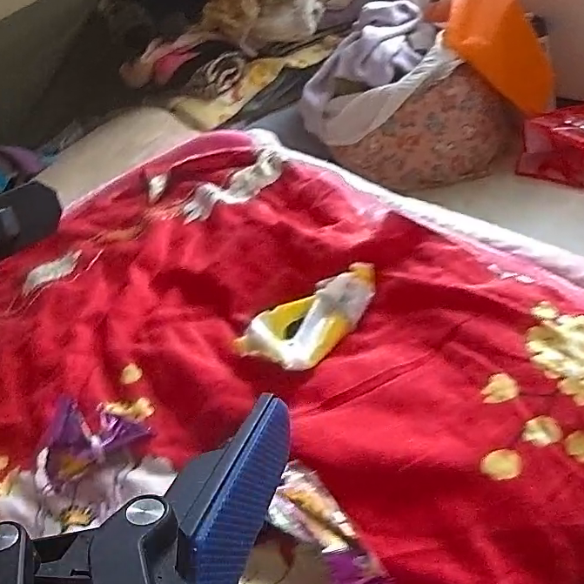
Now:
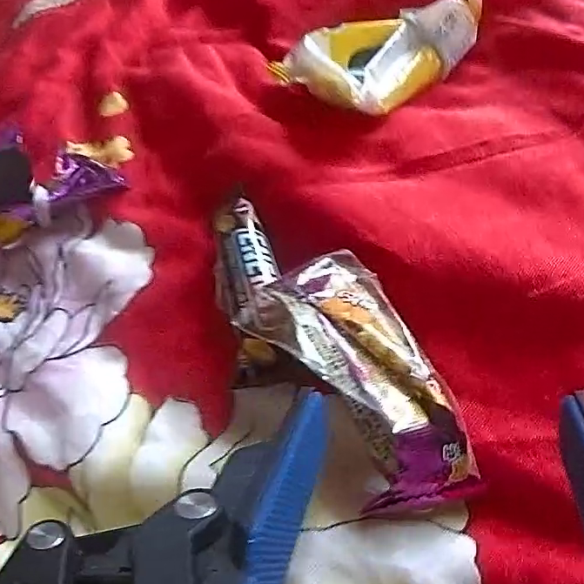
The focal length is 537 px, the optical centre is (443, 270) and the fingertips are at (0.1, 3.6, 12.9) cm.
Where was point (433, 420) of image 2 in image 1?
[347, 544]
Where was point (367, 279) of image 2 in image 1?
[309, 475]
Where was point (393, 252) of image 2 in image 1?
[322, 458]
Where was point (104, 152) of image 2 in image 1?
[131, 410]
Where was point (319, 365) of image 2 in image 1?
[284, 524]
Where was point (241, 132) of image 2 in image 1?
[223, 393]
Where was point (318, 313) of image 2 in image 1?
[280, 497]
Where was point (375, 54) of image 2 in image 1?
[301, 324]
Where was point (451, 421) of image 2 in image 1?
[358, 544]
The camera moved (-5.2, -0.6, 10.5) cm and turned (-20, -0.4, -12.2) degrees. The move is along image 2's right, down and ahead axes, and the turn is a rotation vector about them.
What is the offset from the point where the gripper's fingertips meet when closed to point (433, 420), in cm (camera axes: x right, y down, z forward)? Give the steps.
In image 1: (347, 544)
Lens distortion: too large to triangulate
Depth ≈ 12.3 cm
Right of the camera = (x − centre x) × depth / focal length = (433 − 443) × 12.3 / 537 = -0.2 cm
Down from the camera = (y − centre y) × depth / focal length = (420 − 270) × 12.3 / 537 = 3.4 cm
Offset = (right, down, depth) − fingertips = (-0.2, 3.4, 12.3) − (0.1, 3.6, 12.9) = (-0.3, -0.2, -0.6) cm
Is that point where the fingertips would close? yes
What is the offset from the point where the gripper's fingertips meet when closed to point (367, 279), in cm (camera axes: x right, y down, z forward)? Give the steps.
In image 1: (309, 475)
Lens distortion: too large to triangulate
Depth ≈ 15.2 cm
Right of the camera = (x − centre x) × depth / focal length = (367 − 443) × 15.2 / 537 = -2.2 cm
Down from the camera = (y − centre y) × depth / focal length = (279 − 270) × 15.2 / 537 = 0.3 cm
Offset = (right, down, depth) − fingertips = (-2.2, 0.3, 15.2) − (0.1, 3.6, 12.9) = (-2.3, -3.3, 2.3) cm
Is that point where the fingertips would close? no
